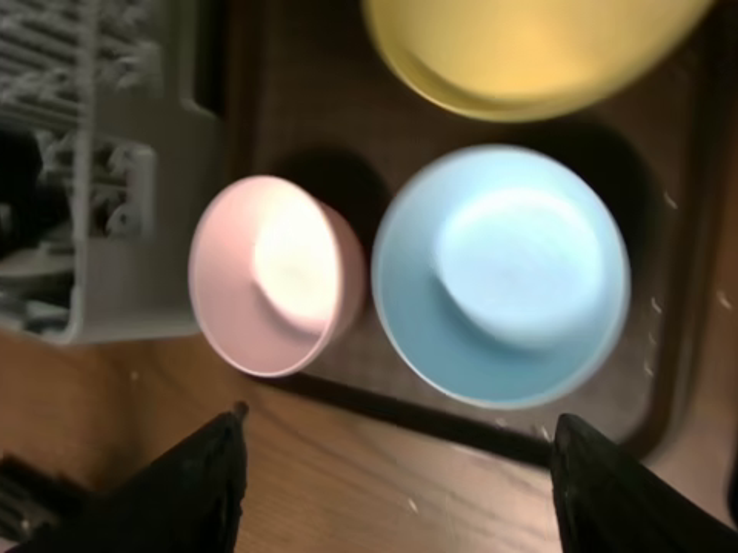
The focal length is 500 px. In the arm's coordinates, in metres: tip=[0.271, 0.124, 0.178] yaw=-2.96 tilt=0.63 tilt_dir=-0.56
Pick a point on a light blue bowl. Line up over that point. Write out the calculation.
Light blue bowl: at (500, 261)
Where the gripper would land: (563, 337)
Gap right in the image: about -0.035 m
Gap up in the image: about 0.039 m
Image right, in the arm's axes = (cos(yaw), sin(yaw)) = (cos(-2.96), sin(-2.96)) = (-0.984, -0.181)
Image up, in the arm's axes = (-sin(yaw), cos(yaw)) = (0.181, -0.984)
Move = gap right * image right + gap up * image up = -0.035 * (-0.984, -0.181) + 0.039 * (0.181, -0.984) = (0.041, -0.032) m
Target = tip + move = (0.271, 0.124) + (0.041, -0.032) = (0.312, 0.092) m
Length of the move = sqrt(0.041^2 + (-0.032)^2) = 0.052 m
Lined up already (within 0.02 m)? 0.052 >= 0.02, so no
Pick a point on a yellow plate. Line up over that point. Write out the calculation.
Yellow plate: at (511, 60)
Where the gripper would land: (563, 337)
Gap right in the image: about -0.030 m
Gap up in the image: about 0.148 m
Image right, in the arm's axes = (cos(yaw), sin(yaw)) = (cos(-2.96), sin(-2.96)) = (-0.984, -0.181)
Image up, in the arm's axes = (-sin(yaw), cos(yaw)) = (0.181, -0.984)
Move = gap right * image right + gap up * image up = -0.030 * (-0.984, -0.181) + 0.148 * (0.181, -0.984) = (0.056, -0.140) m
Target = tip + move = (0.271, 0.124) + (0.056, -0.140) = (0.327, -0.016) m
Length of the move = sqrt(0.056^2 + (-0.140)^2) = 0.151 m
Lined up already (within 0.02 m)? 0.151 >= 0.02, so no
